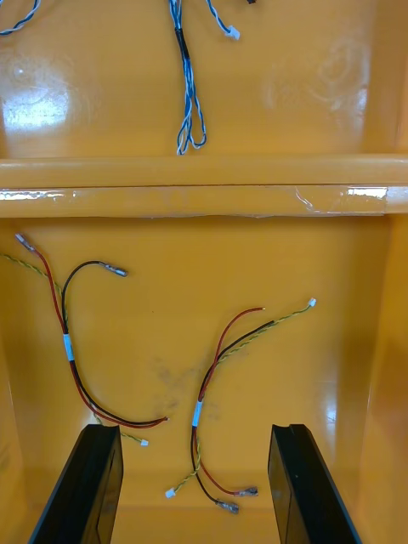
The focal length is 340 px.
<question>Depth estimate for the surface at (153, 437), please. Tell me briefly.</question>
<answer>Its depth is about 0.29 m.</answer>
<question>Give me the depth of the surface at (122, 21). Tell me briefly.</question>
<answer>Close to 0.21 m.</answer>
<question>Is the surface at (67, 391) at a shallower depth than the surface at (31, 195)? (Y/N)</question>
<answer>N</answer>
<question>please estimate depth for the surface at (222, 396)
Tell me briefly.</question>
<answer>Maybe 0.28 m.</answer>
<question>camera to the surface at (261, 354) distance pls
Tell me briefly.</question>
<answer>The surface at (261, 354) sits about 0.27 m away.</answer>
